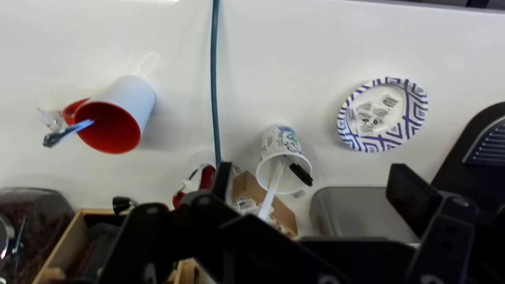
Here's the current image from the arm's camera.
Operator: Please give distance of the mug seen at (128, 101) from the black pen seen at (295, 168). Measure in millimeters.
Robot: 265
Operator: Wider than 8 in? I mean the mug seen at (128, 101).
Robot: no
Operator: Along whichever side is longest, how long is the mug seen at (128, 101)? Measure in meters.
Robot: 0.129
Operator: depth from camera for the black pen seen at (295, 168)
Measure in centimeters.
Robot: 45.6
